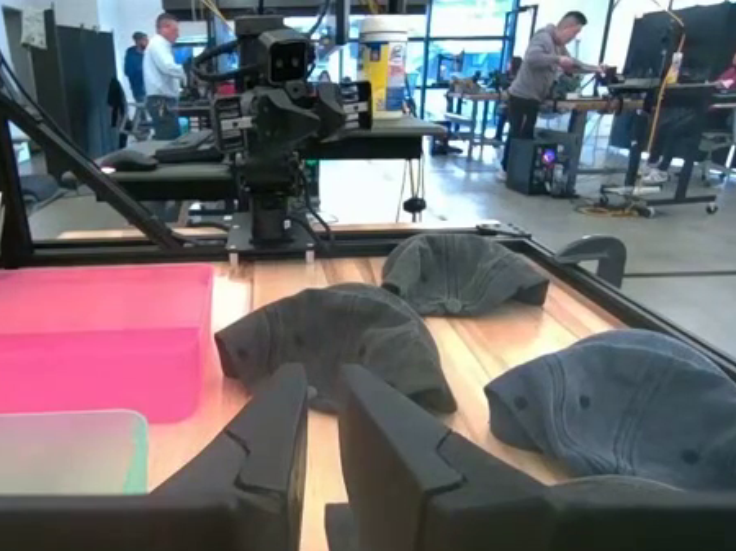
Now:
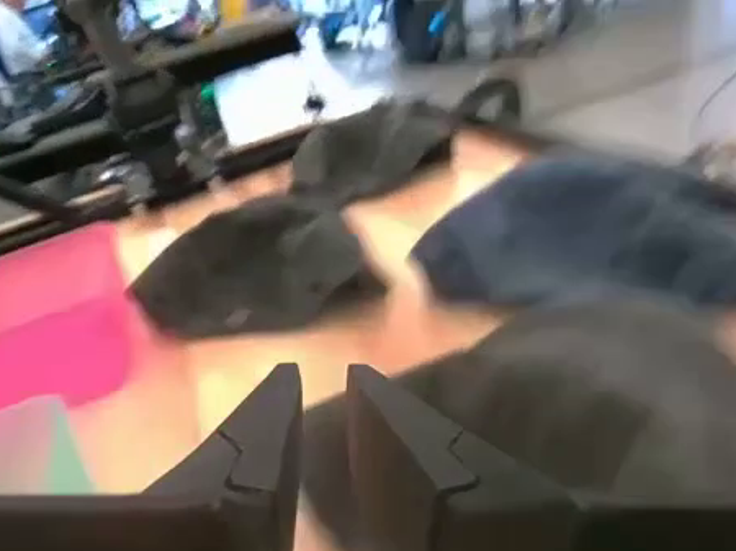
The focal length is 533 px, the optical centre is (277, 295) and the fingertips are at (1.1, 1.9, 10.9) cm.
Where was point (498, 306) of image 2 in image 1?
[558, 465]
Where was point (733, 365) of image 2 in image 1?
out of view
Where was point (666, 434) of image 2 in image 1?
out of view
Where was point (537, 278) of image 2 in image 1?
[605, 450]
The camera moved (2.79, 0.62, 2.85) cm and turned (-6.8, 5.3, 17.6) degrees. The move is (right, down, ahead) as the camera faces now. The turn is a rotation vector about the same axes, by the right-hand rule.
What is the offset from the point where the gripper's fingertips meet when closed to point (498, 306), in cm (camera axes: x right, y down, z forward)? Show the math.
In image 1: (558, 465)
Lens distortion: small, but the parallax is too slight for a reliable depth
Depth by eye ~ 33.5 cm
Right of the camera = (x - centre x) * depth / focal length = (498 - 277) * 33.5 / 533 = 13.9 cm
Down from the camera = (y - centre y) * depth / focal length = (306 - 295) * 33.5 / 533 = 0.7 cm
Offset = (right, down, depth) - fingertips = (13.9, 0.7, 33.5) - (1.1, 1.9, 10.9) = (12.8, -1.2, 22.6) cm
Would closing now pinch that exact spot? no
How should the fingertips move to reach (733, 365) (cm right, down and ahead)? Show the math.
In image 1: out of view, so can't triangulate
Depth by eye ~ 23.3 cm
Right of the camera ~ 20.2 cm
Down from the camera ~ 3.1 cm
Offset = (right, down, depth) - fingertips = (20.2, 3.1, 23.3) - (1.1, 1.9, 10.9) = (19.1, 1.2, 12.4) cm
Would closing now pinch that exact spot? no
